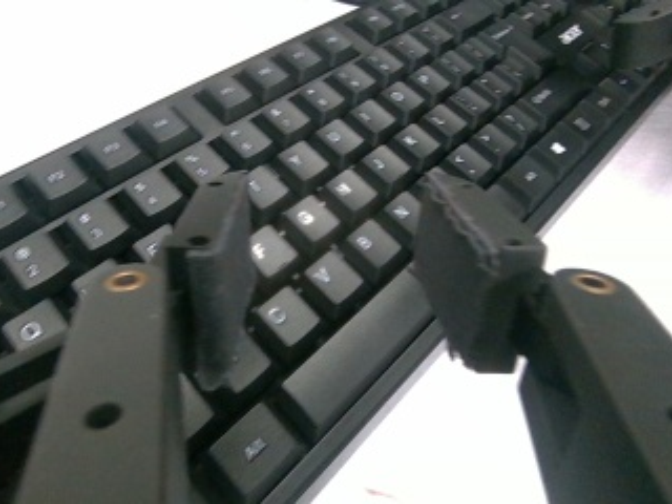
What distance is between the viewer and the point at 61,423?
5.0cm

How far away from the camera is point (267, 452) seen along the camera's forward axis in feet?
0.360

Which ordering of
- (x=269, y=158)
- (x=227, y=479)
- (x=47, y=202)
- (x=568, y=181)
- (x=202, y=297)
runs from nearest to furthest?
(x=202, y=297) < (x=227, y=479) < (x=47, y=202) < (x=269, y=158) < (x=568, y=181)

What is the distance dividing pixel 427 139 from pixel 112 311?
138 millimetres

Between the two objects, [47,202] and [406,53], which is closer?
[47,202]

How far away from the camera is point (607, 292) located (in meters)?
0.075

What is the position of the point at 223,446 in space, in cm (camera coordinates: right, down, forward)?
(-2.7, 4.7, 10.8)

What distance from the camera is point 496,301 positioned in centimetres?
8.1

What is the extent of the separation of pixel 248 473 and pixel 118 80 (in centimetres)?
16.6

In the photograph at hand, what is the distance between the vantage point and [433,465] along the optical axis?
0.134m

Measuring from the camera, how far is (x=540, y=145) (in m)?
0.189

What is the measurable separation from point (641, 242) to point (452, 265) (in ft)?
0.501

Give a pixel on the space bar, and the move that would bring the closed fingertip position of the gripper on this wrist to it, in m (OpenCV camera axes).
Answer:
(360, 364), offset (0.009, 0.036, 0.019)

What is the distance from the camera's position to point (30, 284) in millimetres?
114

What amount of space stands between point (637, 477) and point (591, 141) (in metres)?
0.182

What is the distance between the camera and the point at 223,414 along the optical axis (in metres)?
0.114

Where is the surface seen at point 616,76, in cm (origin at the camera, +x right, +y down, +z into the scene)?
(13.7, -8.6, 23.1)

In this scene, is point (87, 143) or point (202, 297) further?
point (87, 143)
